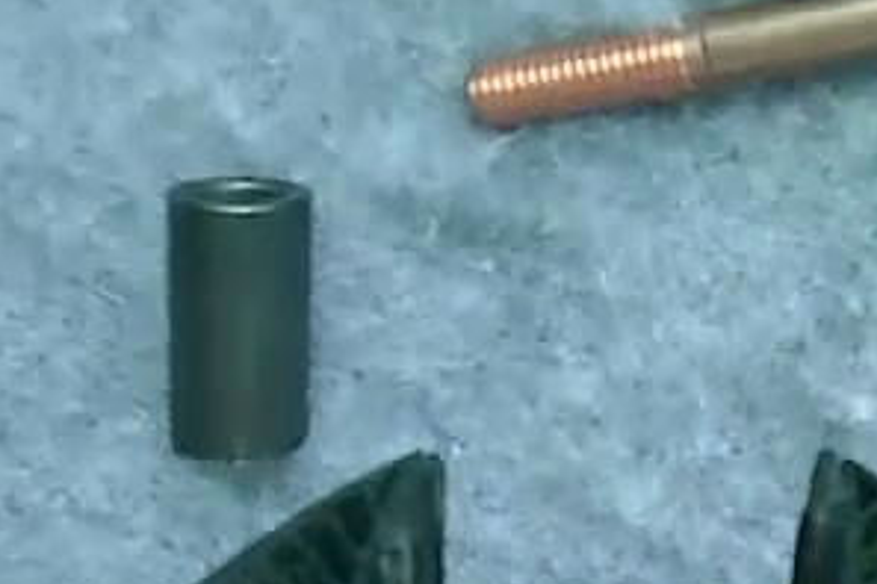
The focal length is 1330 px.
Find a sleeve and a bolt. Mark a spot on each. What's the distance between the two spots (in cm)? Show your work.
Sleeve: pixel (240, 317), depth ≈ 16.6 cm
Bolt: pixel (792, 39), depth ≈ 15.6 cm
Offset across the image ≈ 7.5 cm
Depth offset = 16.6 - 15.6 = 1.0 cm
Distance = sqrt(offset across the image^2 + depth offset^2) = sqrt(7.5^2 + 1.0^2) = 7.6 cm
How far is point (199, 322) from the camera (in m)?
0.167
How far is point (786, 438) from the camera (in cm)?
17.5
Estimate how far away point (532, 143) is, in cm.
17.0
